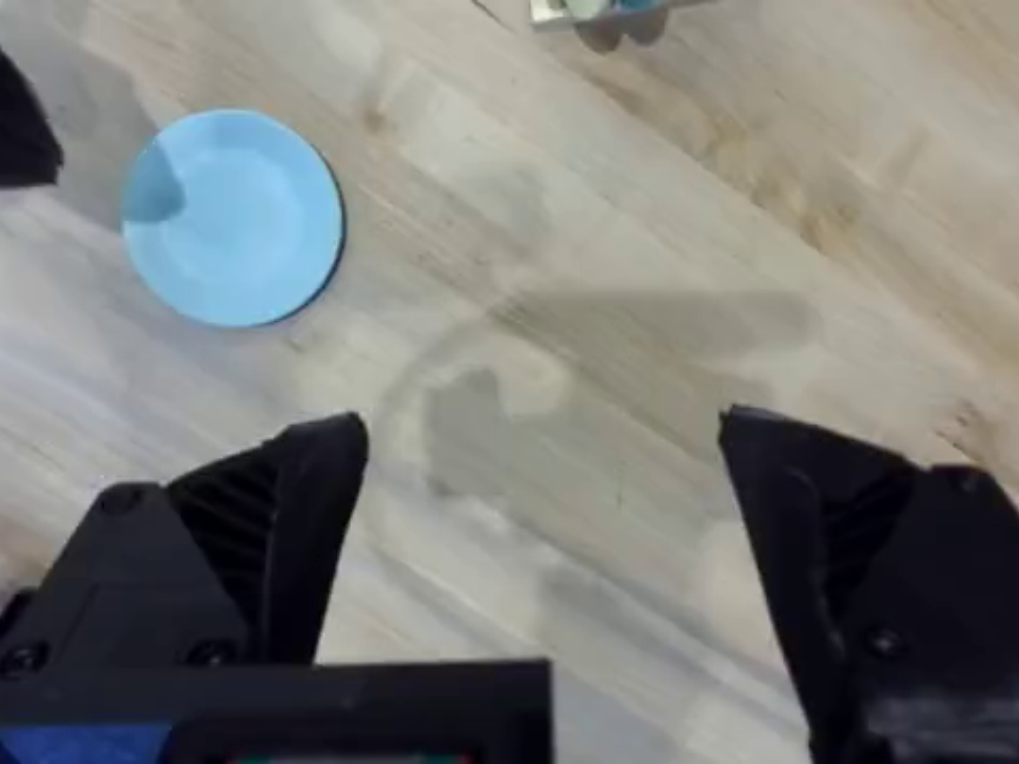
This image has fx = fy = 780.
the blue plate range from camera (cm) = 41.8
the blue plate est. width (cm) = 11.8
